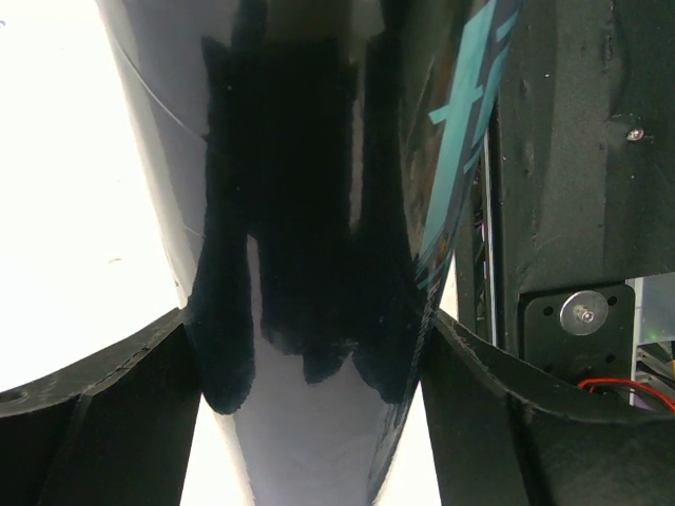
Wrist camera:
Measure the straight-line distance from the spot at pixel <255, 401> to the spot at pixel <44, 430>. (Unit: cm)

Around 5 centimetres.

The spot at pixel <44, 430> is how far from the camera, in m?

Around 0.06 metres.

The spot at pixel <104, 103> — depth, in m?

Around 0.24 metres.

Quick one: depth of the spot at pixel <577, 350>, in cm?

Around 29 centimetres.

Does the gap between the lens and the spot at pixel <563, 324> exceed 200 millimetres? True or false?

True.

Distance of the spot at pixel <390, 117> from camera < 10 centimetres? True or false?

True.

